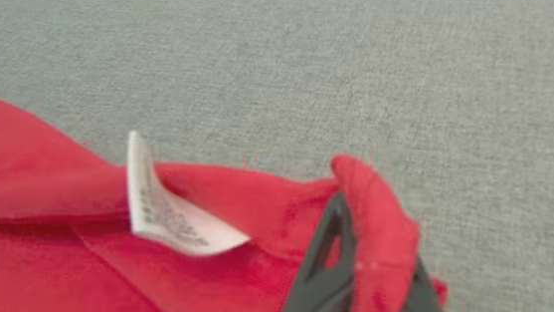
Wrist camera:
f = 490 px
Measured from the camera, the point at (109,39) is 0.269 metres away.
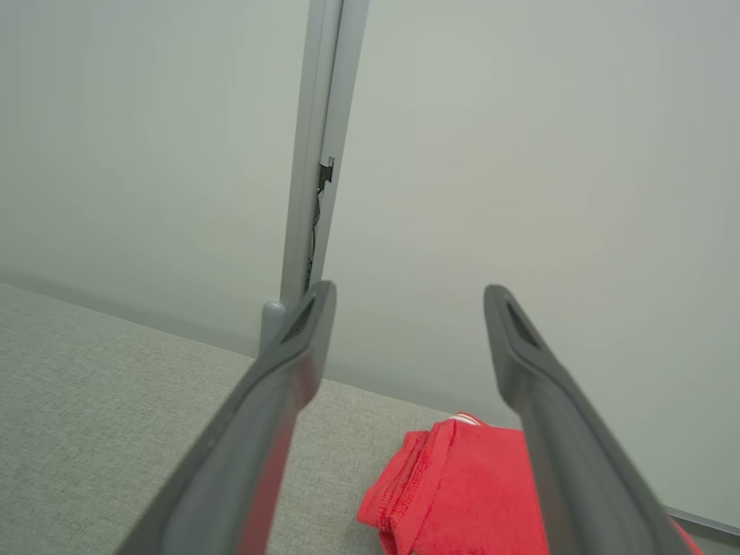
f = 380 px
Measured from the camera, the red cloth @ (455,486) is 0.231 metres away.
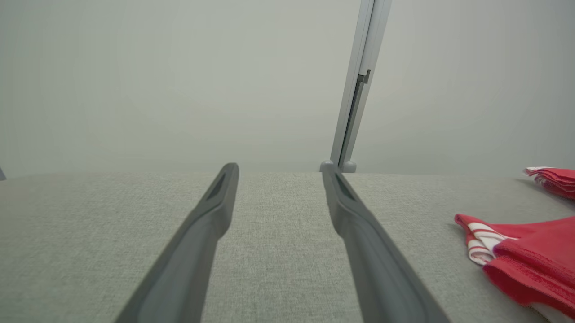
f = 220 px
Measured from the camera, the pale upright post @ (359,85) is 0.584 metres away.
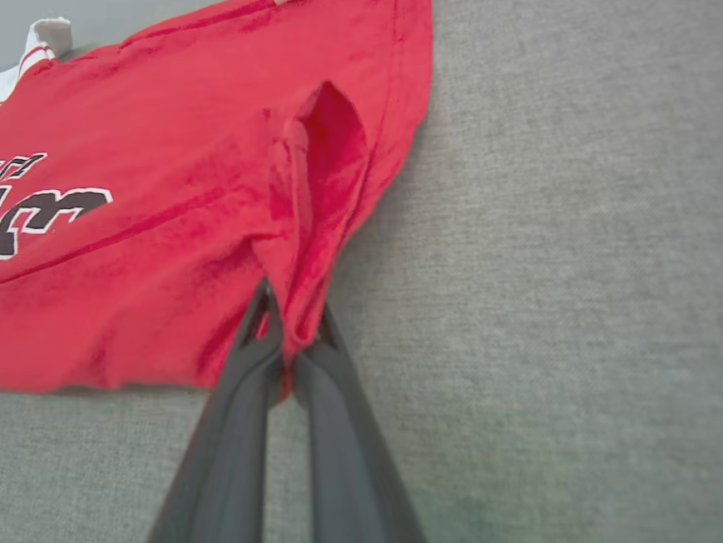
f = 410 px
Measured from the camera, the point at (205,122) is 0.186 metres away.
